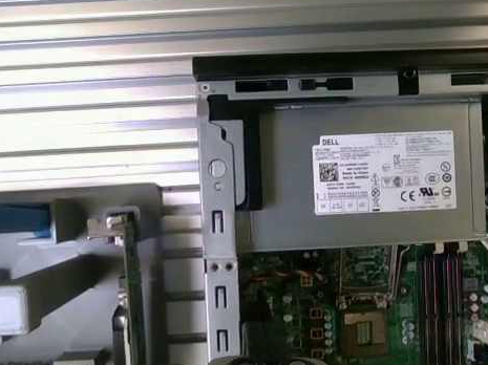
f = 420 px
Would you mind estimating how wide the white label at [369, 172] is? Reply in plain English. It's about 4.2 cm across.
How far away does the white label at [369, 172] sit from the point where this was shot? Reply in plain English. It's about 22.3 cm away.
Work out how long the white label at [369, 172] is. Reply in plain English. It comes to about 7.6 cm.
